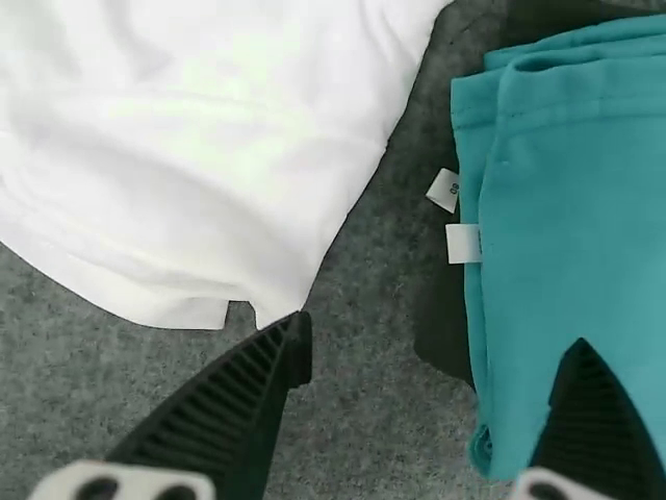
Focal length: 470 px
what depth is the spot at x=69, y=313 at 19.3cm.
what depth is the spot at x=220, y=427 at 8.9cm.
what depth is the spot at x=86, y=246 at 18.8cm.
what depth is the spot at x=252, y=159 at 18.8cm.
what depth is the spot at x=543, y=192 at 15.8cm.
what depth is the spot at x=353, y=82 at 18.6cm.
